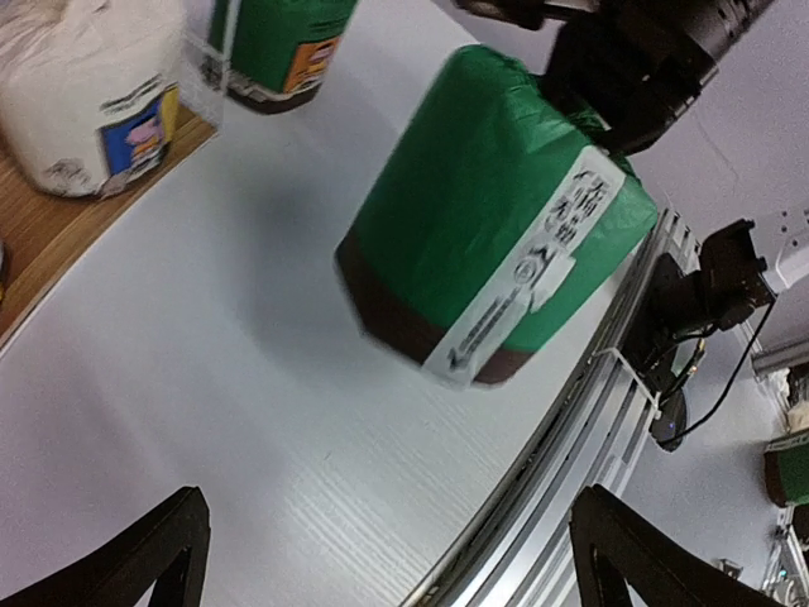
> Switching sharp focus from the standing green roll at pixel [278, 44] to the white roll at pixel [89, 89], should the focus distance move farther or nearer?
nearer
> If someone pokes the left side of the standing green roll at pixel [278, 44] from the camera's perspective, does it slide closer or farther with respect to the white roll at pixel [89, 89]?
farther
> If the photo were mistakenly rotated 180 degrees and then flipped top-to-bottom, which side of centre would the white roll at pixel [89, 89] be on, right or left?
right
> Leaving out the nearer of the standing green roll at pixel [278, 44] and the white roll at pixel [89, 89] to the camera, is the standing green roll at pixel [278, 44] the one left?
yes
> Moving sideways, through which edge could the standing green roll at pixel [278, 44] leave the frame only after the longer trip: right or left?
right
